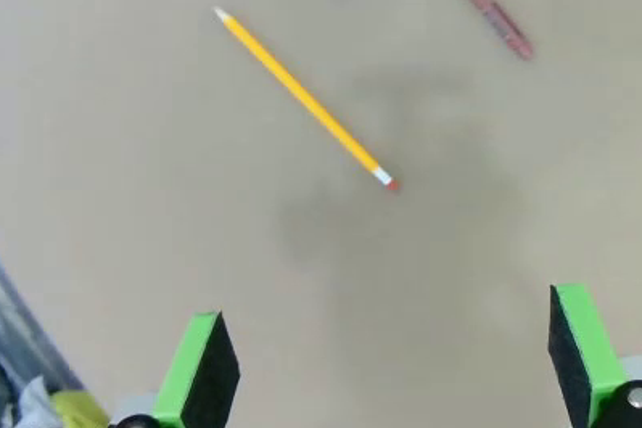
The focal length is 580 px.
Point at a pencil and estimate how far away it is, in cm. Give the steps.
Location: (229, 21)
Opposite edges: (215, 8), (396, 188)
Apparent span = √((396 − 215)² + (188 − 8)²) = 255 px
Physical span ≈ 18.7 cm
Distance = focal length × physical span / apparent span = 580 × 18.7 / 255 = 42.5 cm
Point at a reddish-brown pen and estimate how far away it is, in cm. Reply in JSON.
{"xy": [486, 5], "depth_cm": 39.3}
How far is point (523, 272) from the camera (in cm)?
40.4
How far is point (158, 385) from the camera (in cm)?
43.3
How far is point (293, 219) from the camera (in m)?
0.417
